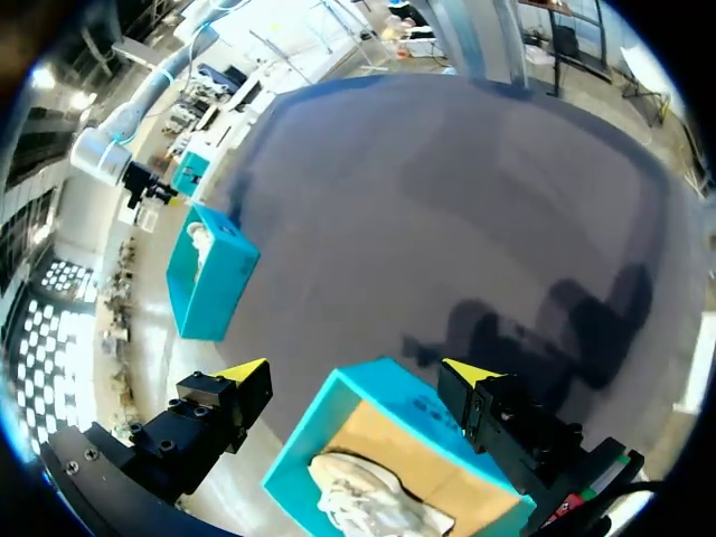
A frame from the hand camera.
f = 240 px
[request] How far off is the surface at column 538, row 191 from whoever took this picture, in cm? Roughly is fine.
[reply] 28
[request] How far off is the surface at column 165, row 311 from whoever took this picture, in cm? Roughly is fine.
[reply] 324
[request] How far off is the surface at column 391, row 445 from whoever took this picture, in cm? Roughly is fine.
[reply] 31
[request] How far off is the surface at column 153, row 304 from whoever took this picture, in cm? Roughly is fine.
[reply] 384
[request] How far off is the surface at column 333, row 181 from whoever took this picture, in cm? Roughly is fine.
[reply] 50
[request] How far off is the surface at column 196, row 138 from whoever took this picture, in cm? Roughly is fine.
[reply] 283
